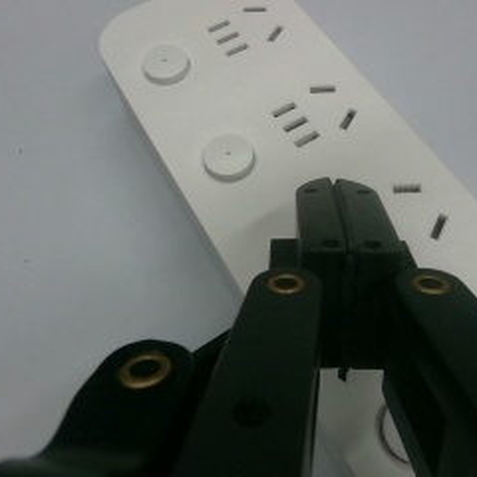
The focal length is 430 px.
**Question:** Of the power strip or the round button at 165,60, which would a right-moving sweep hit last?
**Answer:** The power strip

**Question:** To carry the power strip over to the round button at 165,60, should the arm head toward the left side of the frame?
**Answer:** Yes

